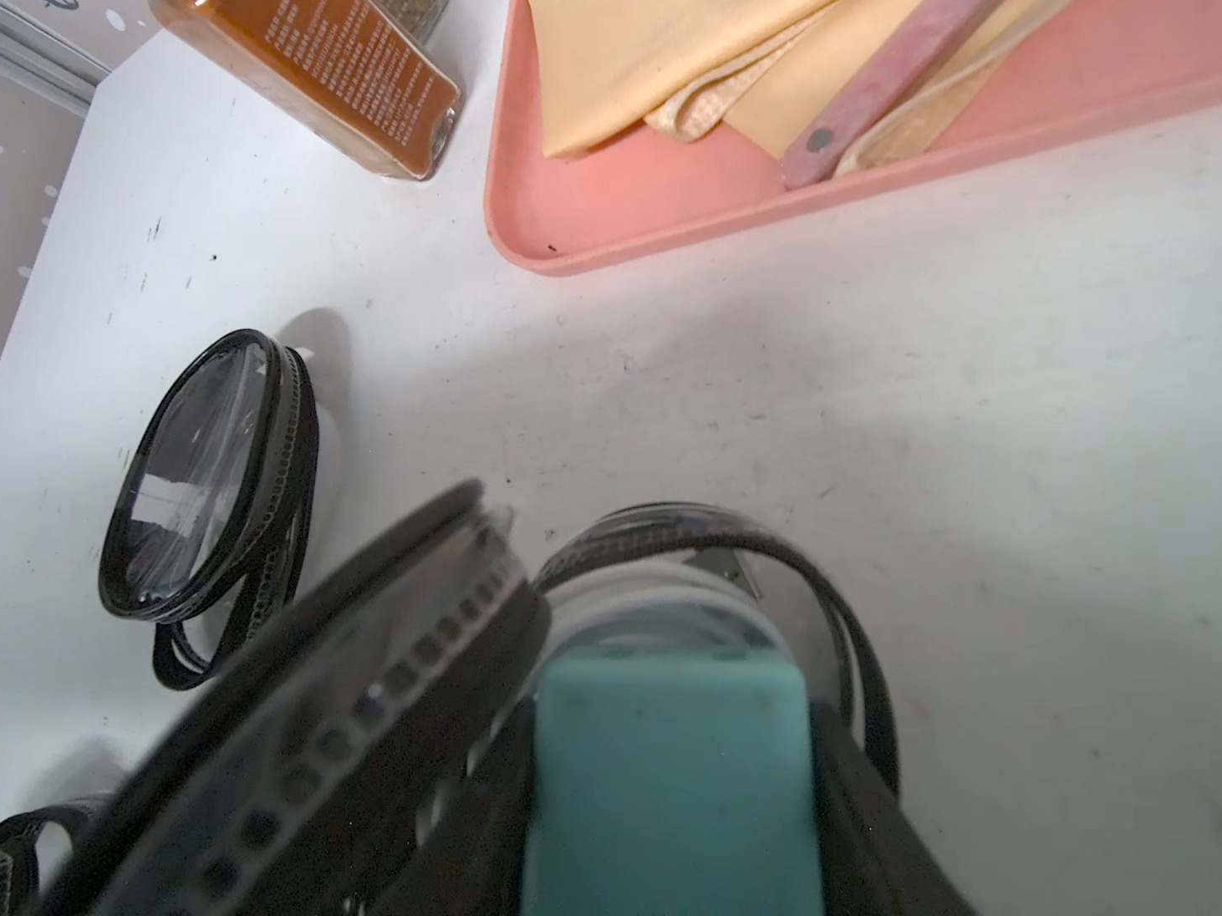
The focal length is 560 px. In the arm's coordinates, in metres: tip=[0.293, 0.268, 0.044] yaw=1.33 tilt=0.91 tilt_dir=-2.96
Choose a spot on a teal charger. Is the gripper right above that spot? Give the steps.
Teal charger: at (669, 808)
Where the gripper would land: (675, 729)
Gap right in the image ≈ 0.008 m
Gap up in the image ≈ -0.005 m
Image right, in the arm's axes = (cos(yaw), sin(yaw)) = (cos(1.33), sin(1.33)) = (0.238, 0.971)
Image up, in the arm's axes = (-sin(yaw), cos(yaw)) = (-0.971, 0.238)
Move = gap right × image right + gap up × image up = 0.008 × (0.238, 0.971) + (-0.005) × (-0.971, 0.238) = (0.007, 0.007) m
Goal = tip + move = (0.293, 0.268) + (0.007, 0.007) = (0.300, 0.275) m
Length of the move = √(0.007² + 0.007²) = 0.010 m
Lined up (within 0.02 m)? 0.010 < 0.02, so yes
